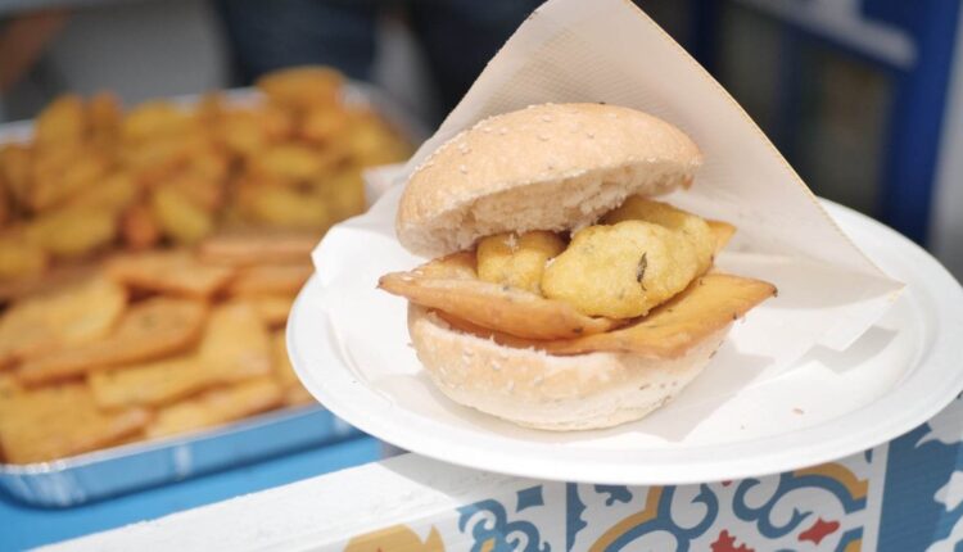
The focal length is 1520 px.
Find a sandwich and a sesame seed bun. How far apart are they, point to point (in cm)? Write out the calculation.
Sandwich: at (564, 266), depth ≈ 45.3 cm
Sesame seed bun: at (555, 199), depth ≈ 46.7 cm
Offset across the image ≈ 2.1 cm
Depth offset = 46.7 - 45.3 = 1.4 cm
Straight-line distance = √(offset across the image² + depth offset²) = √(2.1² + 1.4²) = 2.5 cm
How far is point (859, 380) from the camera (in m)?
0.477
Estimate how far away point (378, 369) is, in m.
0.488
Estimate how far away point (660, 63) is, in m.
0.477
